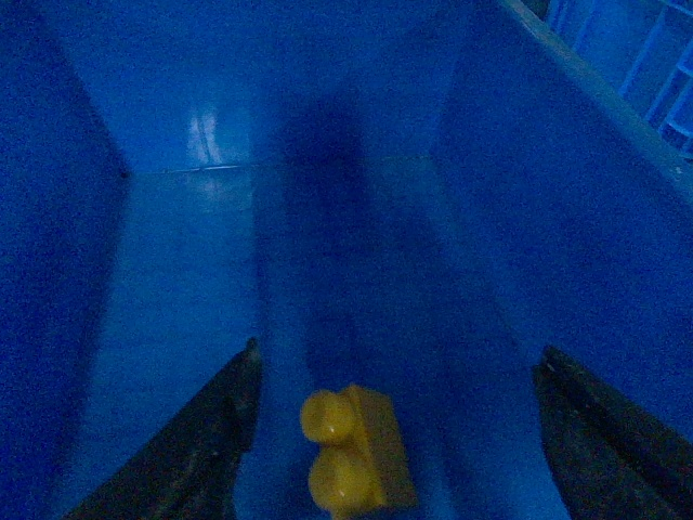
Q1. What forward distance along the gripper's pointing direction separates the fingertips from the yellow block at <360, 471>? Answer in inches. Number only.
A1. 2.2

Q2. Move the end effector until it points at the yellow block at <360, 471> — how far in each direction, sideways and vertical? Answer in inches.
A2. 0.2 to the left, then 4.7 down

